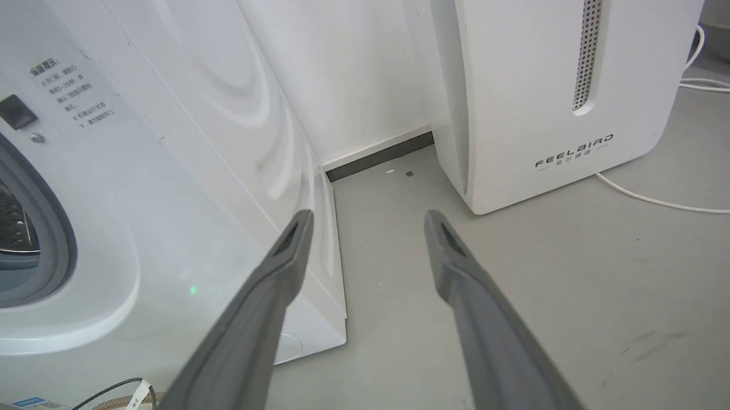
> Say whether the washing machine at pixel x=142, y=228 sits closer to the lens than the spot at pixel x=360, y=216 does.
Yes.
